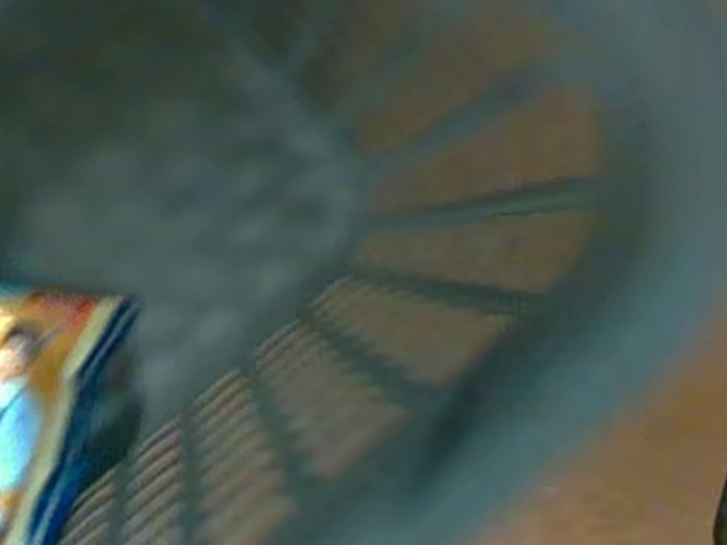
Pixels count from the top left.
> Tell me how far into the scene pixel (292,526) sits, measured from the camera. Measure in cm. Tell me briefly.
From where the picture was taken, pixel (292,526) is about 18.8 centimetres away.
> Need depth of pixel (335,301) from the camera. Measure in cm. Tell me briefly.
Pixel (335,301) appears at a camera distance of 35.6 centimetres.
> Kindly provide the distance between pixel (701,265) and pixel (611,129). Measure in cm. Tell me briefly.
The distance separating pixel (701,265) and pixel (611,129) is roughly 4.0 centimetres.
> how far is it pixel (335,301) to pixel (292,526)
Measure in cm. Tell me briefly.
A string stretched from pixel (335,301) to pixel (292,526) would measure 17.4 centimetres.
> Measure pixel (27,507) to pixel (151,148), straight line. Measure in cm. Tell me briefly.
distance from pixel (27,507) to pixel (151,148) is roughly 17.7 centimetres
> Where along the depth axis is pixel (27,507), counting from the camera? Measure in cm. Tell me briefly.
Along the camera's viewing axis, pixel (27,507) is 33.5 centimetres out.
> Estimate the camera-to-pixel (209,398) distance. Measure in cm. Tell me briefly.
The camera is separated from pixel (209,398) by 36.7 centimetres.
